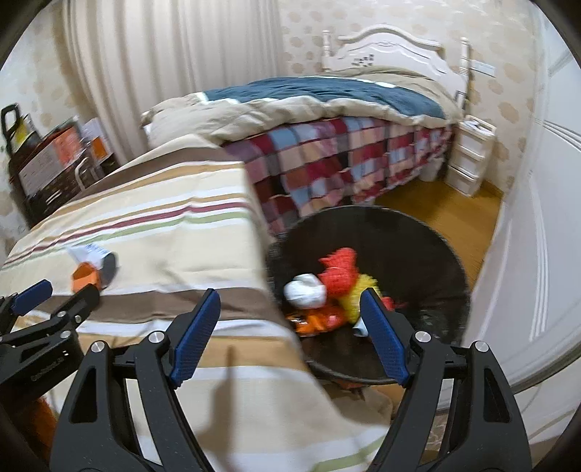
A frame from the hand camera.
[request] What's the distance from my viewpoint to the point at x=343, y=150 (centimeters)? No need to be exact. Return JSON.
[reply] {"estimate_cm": 65}
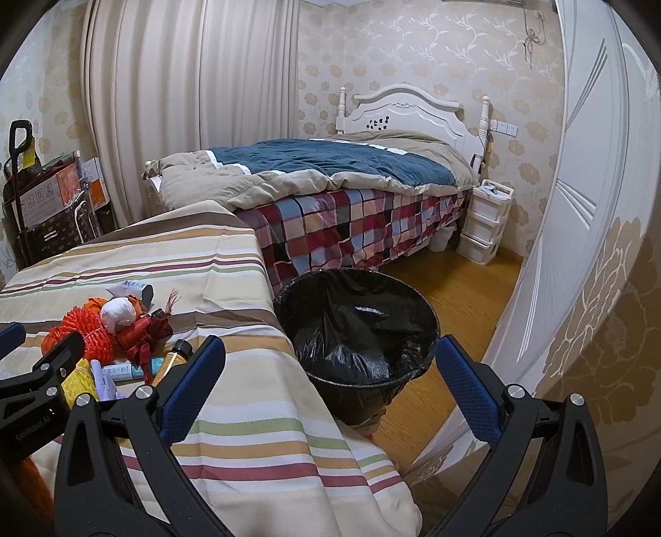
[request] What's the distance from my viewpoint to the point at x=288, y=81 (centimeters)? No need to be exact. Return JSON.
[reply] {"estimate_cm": 207}
